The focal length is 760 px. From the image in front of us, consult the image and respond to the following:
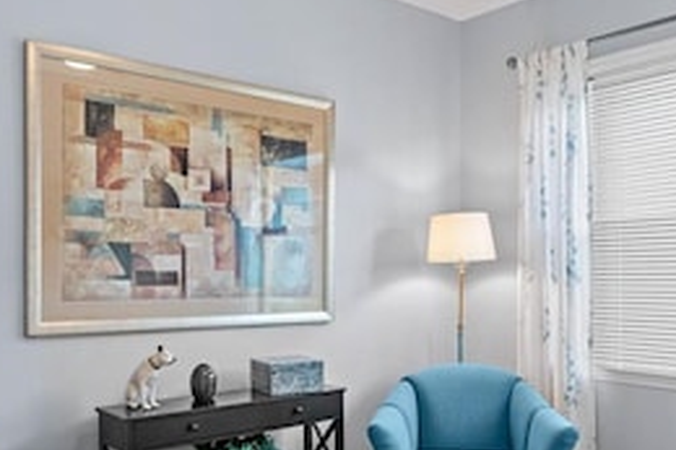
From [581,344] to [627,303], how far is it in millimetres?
295

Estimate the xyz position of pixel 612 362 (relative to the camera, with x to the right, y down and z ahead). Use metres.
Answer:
(1.32, 0.66, 3.54)

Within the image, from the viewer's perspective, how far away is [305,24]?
3.75 meters

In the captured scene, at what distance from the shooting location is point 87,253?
118 inches

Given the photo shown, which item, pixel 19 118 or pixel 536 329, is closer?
pixel 19 118

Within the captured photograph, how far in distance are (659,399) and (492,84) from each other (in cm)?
189

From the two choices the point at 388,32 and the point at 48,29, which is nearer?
the point at 48,29

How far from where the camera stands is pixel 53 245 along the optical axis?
291 cm

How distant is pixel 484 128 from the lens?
13.9ft

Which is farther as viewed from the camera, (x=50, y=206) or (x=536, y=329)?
(x=536, y=329)

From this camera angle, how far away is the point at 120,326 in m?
3.05

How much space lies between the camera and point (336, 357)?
3746mm

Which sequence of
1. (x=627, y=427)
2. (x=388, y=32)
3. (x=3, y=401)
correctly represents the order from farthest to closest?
(x=388, y=32) → (x=627, y=427) → (x=3, y=401)

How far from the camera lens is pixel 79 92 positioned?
3007 millimetres

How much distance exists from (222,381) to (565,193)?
1.86 m

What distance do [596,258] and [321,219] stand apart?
1363 mm

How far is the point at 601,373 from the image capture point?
3569mm

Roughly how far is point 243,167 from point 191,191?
28 centimetres

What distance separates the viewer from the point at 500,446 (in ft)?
11.7

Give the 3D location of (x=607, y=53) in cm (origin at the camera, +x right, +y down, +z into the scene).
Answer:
(130, -82, 362)

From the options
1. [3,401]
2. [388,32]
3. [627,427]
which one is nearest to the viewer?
[3,401]

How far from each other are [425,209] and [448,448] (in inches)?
52.1

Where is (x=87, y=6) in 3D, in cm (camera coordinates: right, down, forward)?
(-98, -85, 307)
